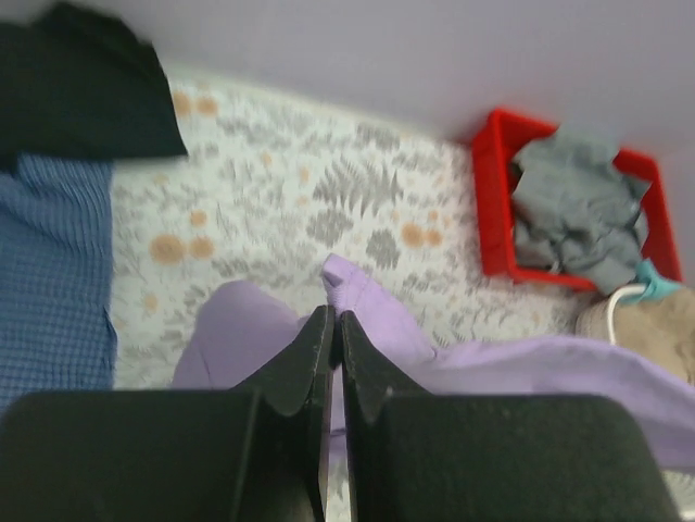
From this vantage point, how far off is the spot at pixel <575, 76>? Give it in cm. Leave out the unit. 62.9
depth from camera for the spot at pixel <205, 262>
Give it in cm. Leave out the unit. 53.3
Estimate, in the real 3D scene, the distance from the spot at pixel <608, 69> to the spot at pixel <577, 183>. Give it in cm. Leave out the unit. 22.3
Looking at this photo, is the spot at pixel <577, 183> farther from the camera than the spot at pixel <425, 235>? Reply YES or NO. YES
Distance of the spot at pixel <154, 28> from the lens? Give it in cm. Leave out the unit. 53.4
